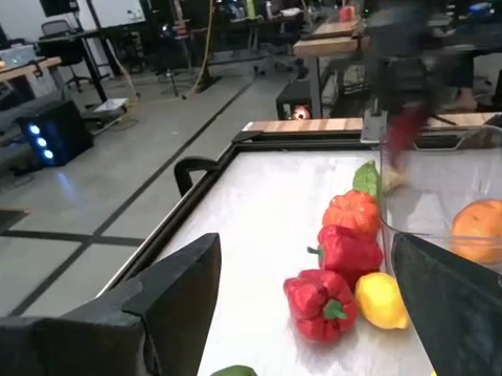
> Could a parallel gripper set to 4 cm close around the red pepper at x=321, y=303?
no
